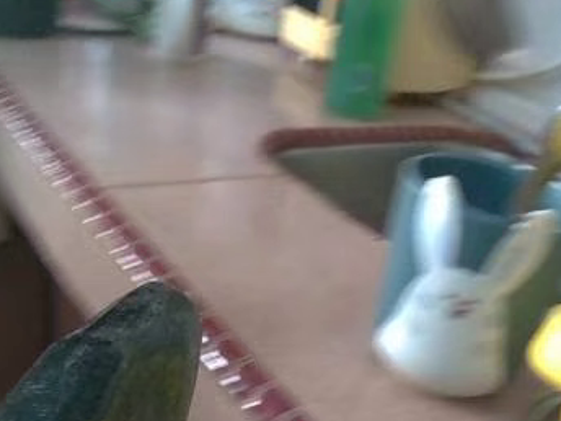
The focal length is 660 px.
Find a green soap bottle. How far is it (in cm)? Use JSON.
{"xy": [359, 75], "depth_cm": 65.8}
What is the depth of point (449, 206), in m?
0.245
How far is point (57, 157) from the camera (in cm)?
44.1
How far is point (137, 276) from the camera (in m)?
0.337
